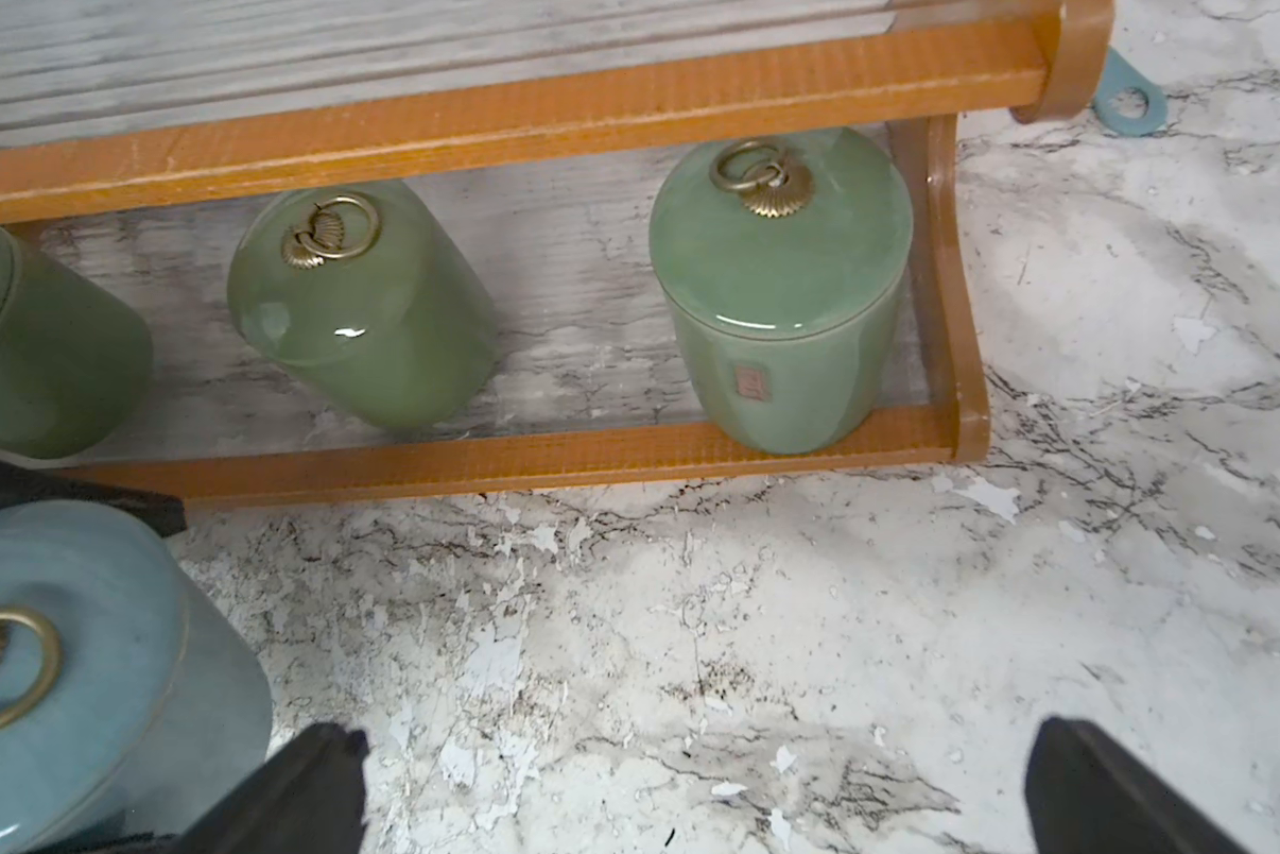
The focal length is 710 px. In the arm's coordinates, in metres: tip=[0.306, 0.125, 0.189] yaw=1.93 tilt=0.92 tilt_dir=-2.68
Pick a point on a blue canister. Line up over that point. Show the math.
Blue canister: pixel (26, 697)
Where the gripper would land: (742, 745)
Gap right in the picture ≈ -0.143 m
Gap up in the picture ≈ 0.009 m
Picture right, in the arm's axes = (cos(yaw), sin(yaw)) = (cos(1.93), sin(1.93)) = (-0.352, 0.936)
Picture up, in the arm's axes = (-sin(yaw), cos(yaw)) = (-0.936, -0.352)
Move = gap right × picture right + gap up × picture up = -0.143 × (-0.352, 0.936) + 0.009 × (-0.936, -0.352) = (0.042, -0.137) m
New position = tip + move = (0.306, 0.125) + (0.042, -0.137) = (0.348, -0.012) m
Distance to move = √(0.042² + (-0.137)²) = 0.143 m
Already lined up (within 0.02 m)? 0.143 ≥ 0.02, so no
